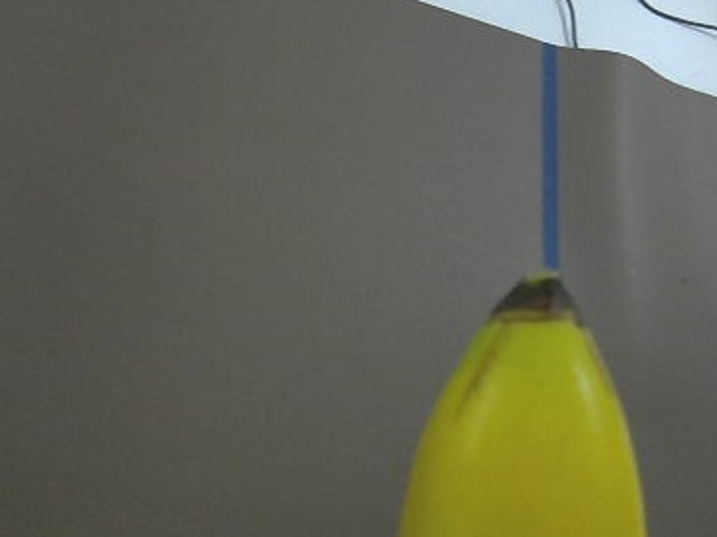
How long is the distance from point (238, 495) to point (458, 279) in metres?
0.164

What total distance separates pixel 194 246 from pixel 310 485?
0.129 meters

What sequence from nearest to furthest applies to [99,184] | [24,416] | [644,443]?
[24,416] < [99,184] < [644,443]

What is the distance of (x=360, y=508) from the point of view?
425mm

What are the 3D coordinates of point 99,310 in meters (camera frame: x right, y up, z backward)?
(-0.119, -0.019, -0.424)

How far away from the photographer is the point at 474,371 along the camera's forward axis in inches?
5.72

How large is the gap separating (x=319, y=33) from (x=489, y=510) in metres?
0.432

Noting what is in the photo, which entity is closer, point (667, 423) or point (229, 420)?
point (229, 420)

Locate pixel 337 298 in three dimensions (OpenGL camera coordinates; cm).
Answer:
(-1.1, -1.5, -46.3)

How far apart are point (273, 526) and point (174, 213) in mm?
159

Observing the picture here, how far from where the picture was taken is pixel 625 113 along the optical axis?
1.883 ft

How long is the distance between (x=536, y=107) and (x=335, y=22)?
0.135m

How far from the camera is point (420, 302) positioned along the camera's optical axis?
476mm

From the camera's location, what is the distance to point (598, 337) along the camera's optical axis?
0.501 metres

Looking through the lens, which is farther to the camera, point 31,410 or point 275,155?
point 275,155

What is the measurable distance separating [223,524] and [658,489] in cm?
23.0

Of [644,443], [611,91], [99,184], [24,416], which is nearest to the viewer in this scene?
[24,416]

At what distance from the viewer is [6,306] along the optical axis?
413 millimetres

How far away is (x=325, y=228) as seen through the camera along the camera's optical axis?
1.561ft

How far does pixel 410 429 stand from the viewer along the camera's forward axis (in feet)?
1.466

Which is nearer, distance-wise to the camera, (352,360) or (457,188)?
(352,360)

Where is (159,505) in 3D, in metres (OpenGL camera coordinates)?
(-0.086, -0.102, -0.400)

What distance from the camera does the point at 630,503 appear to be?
0.440ft
